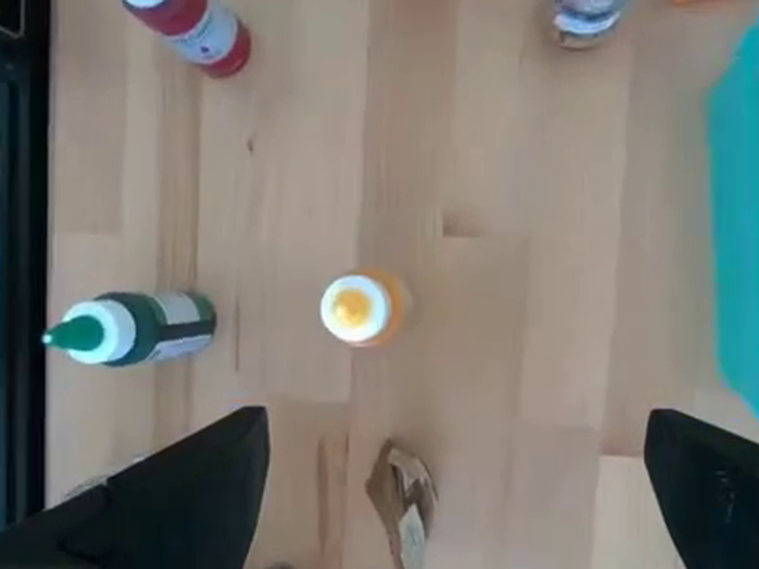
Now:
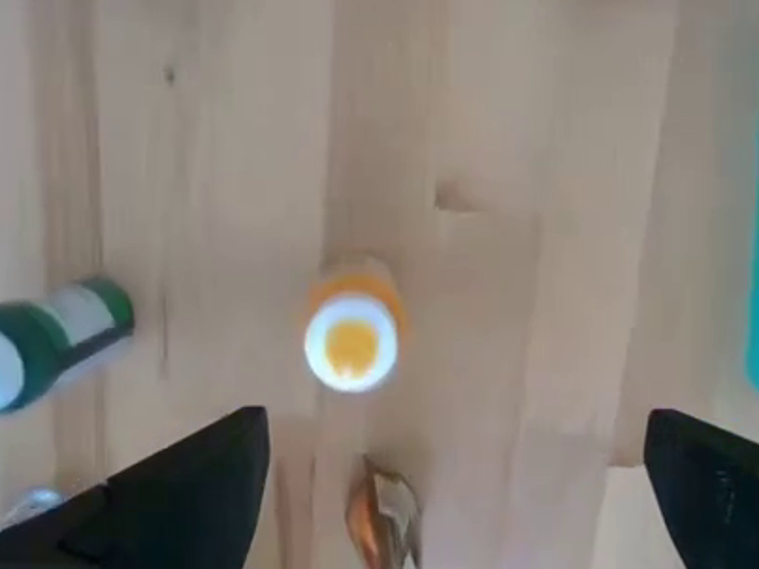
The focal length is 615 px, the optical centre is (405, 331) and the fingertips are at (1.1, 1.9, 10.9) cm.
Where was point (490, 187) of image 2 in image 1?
[486, 216]
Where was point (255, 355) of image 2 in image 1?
[303, 354]
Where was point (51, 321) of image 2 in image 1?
[157, 305]
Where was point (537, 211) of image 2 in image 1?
[525, 234]
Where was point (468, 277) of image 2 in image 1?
[471, 290]
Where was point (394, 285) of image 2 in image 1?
[411, 295]
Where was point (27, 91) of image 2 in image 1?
[154, 161]
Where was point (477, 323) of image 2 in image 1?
[480, 327]
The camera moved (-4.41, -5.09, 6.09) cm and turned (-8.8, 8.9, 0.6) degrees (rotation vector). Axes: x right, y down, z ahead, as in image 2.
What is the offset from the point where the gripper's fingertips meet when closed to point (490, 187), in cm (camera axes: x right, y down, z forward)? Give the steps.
In image 1: (486, 216)
Lens distortion: small
Without the rotation = (486, 216) rotated by (8.8, -8.9, -0.6) degrees = (389, 115)
Disparity in x = 389 - 490 = -101 px
Pixels from centre = 389 - 405 = -16 px
Depth = (focal length * move right - pixels from centre * move ahead) / disparity = (615 * (-4.41) - (-16) * 6.09) / (-101) = (-2712.15 - (-97.44)) / (-101) = -2614.71 / (-101) = 25.9 cm
Right of the camera = (x - centre x) * depth / focal length = (490 - 405) * 25.9 / 615 = 3.6 cm
Down from the camera = (y - centre y) * depth / focal length = (187 - 331) * 25.9 / 615 = -6.1 cm
From the fingertips = (right, down, depth) - fingertips = (3.6, -6.1, 25.9) - (1.1, 1.9, 10.9) = (2.5, -8.0, 15.0) cm
If I closed now, would that point be between the fingertips? no
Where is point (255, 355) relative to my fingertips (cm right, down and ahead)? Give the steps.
In image 1: (303, 354)
Lens distortion: small
Without the rotation = (303, 354) rotated by (8.8, -8.9, -0.6) degrees = (200, 260)
Disparity in y = 260 - 355 = -95 px
Pixels from centre = 260 - 331 = -71 px
Depth = (focal length * move down - pixels from centre * move ahead) / disparity = (615 * (-5.09) - (-71) * 6.09) / (-95) = (-3130.35 - (-432.39)) / (-95) = -2697.96 / (-95) = 28.4 cm
Right of the camera = (x - centre x) * depth / focal length = (255 - 405) * 28.4 / 615 = -6.9 cm
Down from the camera = (y - centre y) * depth / focal length = (355 - 331) * 28.4 / 615 = 1.1 cm
From the fingertips = (right, down, depth) - fingertips = (-6.9, 1.1, 28.4) - (1.1, 1.9, 10.9) = (-8.0, -0.8, 17.5) cm
If I closed now, would that point be between the fingertips? no
